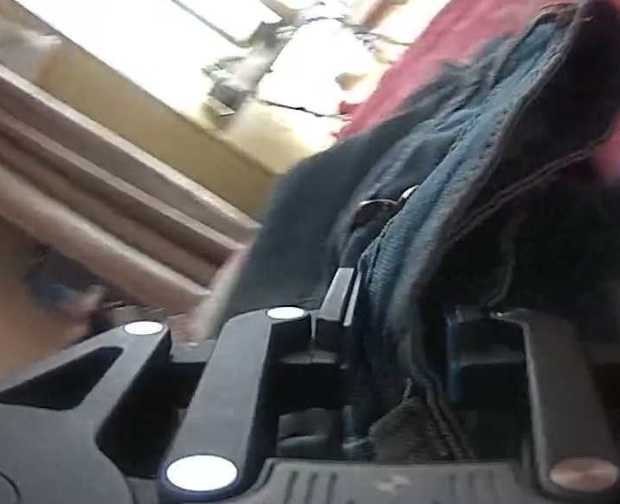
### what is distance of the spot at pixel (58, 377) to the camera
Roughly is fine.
3 in

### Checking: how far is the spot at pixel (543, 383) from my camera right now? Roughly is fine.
3 in

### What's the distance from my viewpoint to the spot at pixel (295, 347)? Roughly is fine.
4 in

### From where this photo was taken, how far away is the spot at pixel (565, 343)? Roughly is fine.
4 in

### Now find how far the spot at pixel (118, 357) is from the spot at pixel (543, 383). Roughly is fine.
2 in

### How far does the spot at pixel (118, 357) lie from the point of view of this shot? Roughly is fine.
4 in

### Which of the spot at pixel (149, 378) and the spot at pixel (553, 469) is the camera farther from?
the spot at pixel (149, 378)

